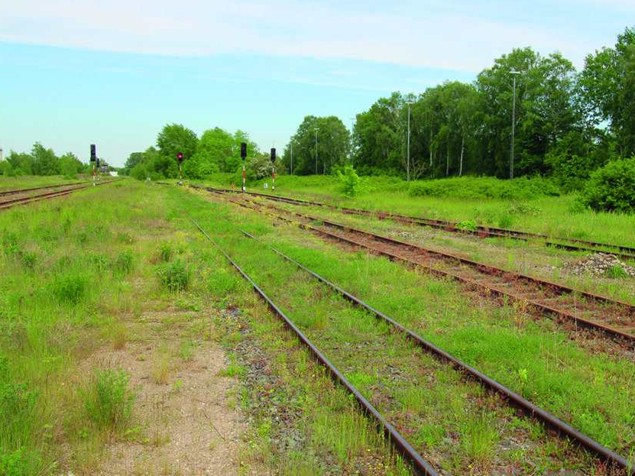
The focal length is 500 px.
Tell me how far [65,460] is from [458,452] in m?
3.09

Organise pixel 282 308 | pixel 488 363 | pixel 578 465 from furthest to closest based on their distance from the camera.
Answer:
pixel 282 308
pixel 488 363
pixel 578 465

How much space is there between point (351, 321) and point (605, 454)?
4072 mm

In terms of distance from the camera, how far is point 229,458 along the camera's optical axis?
4100 millimetres

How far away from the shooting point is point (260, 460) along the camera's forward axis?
4031 mm

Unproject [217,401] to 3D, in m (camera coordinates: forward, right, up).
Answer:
(5.20, -1.03, -1.68)

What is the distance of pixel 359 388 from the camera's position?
5.13m

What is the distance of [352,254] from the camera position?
12933mm

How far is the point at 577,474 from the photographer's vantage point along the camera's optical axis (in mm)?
3636

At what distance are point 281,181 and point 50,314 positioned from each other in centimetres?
5917

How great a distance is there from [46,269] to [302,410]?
7944 millimetres

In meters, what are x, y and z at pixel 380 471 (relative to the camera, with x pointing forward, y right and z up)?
(3.77, 0.48, -1.78)

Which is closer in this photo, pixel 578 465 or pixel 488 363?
pixel 578 465

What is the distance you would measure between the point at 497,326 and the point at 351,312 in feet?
7.20

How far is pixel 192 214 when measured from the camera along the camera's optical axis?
25.3 metres

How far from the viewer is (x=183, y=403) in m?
5.17

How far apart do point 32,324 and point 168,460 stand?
392 centimetres

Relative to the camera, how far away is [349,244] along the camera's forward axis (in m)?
14.8

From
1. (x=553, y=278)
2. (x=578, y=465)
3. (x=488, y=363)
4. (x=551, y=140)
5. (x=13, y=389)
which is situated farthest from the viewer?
(x=551, y=140)

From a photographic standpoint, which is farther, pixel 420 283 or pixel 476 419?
pixel 420 283

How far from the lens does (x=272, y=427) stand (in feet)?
15.0

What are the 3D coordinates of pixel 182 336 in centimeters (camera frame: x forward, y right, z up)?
(724, -193, -141)

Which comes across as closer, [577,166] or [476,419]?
[476,419]
